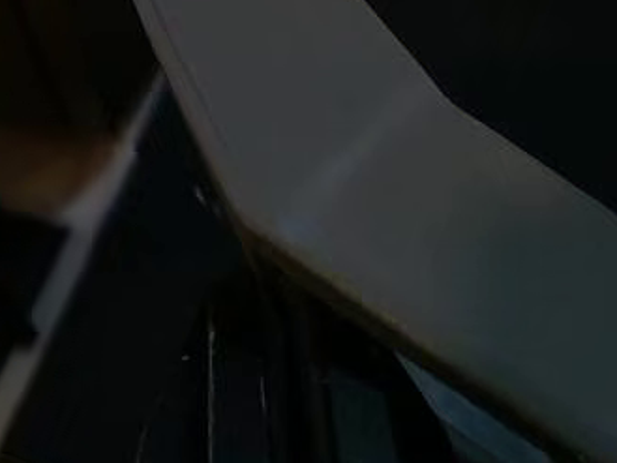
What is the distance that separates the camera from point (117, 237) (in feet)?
2.638

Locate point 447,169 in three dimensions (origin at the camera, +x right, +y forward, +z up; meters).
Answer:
(0.014, 0.081, 0.007)

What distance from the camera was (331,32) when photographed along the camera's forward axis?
92mm

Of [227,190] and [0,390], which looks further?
[0,390]

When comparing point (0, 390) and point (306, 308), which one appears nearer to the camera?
point (306, 308)

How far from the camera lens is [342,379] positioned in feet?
0.241

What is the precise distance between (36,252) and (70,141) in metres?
0.142

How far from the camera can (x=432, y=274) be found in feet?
0.241

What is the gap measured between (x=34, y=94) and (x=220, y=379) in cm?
77.9

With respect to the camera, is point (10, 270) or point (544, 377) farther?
point (10, 270)

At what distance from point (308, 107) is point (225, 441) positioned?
0.117 feet

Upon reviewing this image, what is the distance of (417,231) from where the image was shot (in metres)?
0.076

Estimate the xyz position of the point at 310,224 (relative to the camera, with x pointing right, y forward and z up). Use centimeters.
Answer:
(0.0, 7.4, 0.1)

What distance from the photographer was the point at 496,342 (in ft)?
0.234

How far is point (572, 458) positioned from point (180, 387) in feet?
0.128

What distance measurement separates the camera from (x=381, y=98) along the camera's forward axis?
0.086 meters

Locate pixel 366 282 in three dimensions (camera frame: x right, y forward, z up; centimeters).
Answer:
(0.5, 7.2, -0.5)

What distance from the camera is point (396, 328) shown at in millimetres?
72

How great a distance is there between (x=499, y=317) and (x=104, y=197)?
0.799 m

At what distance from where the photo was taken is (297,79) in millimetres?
86
